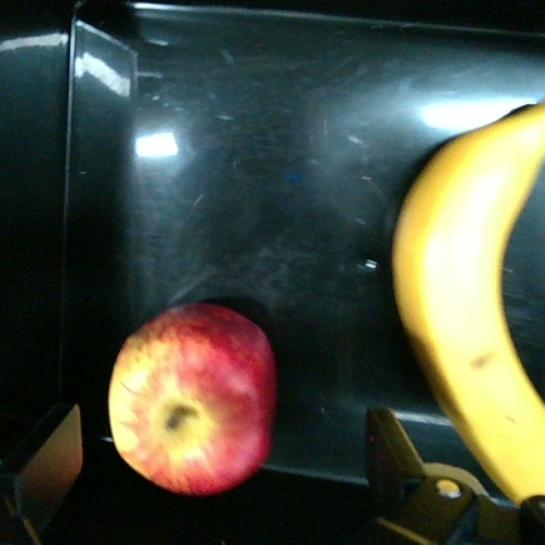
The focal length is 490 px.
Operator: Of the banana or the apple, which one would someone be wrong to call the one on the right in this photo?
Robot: the apple
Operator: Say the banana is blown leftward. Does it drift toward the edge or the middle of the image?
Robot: the middle
